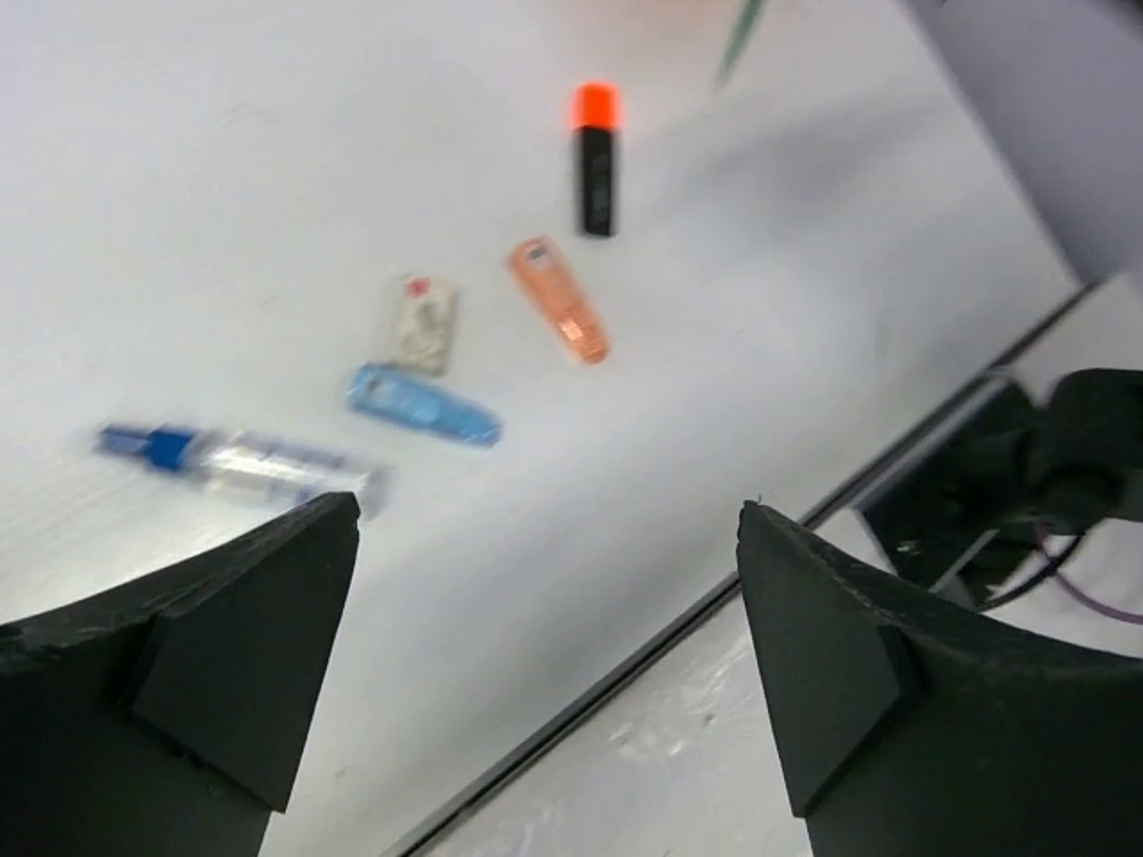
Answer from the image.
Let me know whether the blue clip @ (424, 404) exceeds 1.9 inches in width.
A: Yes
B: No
B
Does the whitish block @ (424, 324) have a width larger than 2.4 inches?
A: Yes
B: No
B
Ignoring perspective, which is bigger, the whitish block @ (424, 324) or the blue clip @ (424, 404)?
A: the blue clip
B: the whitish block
A
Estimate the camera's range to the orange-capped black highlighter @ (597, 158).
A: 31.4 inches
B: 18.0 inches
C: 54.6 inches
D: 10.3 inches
B
